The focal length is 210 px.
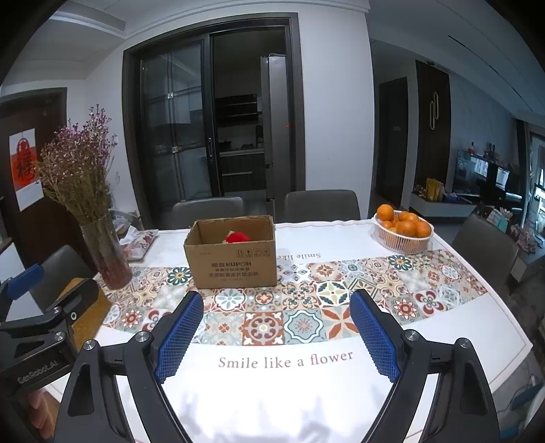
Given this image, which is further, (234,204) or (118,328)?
(234,204)

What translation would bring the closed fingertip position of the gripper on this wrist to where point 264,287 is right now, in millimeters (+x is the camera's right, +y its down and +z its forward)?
(-33, 109, 442)

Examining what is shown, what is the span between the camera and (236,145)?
11.721 feet

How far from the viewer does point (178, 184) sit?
1.75 metres

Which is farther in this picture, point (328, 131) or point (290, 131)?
point (290, 131)

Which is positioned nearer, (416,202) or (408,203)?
(416,202)

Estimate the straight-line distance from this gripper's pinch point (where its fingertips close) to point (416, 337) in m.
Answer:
0.09

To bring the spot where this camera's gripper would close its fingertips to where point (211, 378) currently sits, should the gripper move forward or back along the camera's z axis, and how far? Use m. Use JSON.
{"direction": "forward", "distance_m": 0.200}

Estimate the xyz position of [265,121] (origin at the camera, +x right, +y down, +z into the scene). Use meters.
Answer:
(-0.093, -0.990, 1.642)

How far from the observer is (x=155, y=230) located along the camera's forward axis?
33.33 inches

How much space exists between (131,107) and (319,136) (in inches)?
66.41

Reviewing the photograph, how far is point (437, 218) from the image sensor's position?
7.323 feet

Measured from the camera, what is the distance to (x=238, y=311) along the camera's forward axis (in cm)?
49.3

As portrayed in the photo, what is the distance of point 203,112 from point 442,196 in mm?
2960

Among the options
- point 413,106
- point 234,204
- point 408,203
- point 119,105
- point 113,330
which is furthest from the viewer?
point 408,203

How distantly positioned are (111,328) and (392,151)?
368.8 centimetres

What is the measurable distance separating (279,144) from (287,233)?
3.911ft

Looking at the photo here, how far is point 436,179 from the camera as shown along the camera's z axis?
2.34 m

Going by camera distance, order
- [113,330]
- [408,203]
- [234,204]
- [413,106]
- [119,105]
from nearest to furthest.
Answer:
[113,330] → [234,204] → [119,105] → [413,106] → [408,203]

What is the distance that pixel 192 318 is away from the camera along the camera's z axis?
0.10 meters

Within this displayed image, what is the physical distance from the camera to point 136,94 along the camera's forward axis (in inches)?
49.87

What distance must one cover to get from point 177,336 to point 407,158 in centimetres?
330.5

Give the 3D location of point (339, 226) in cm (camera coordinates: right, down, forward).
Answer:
(27.6, -3.4, 87.9)

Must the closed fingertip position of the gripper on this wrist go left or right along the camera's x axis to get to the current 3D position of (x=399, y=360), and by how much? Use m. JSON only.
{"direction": "right", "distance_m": 0.047}

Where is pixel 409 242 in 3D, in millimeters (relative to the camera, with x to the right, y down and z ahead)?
(465, 26, 624)

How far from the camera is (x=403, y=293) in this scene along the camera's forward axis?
0.50m

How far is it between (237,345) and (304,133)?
150.5 cm
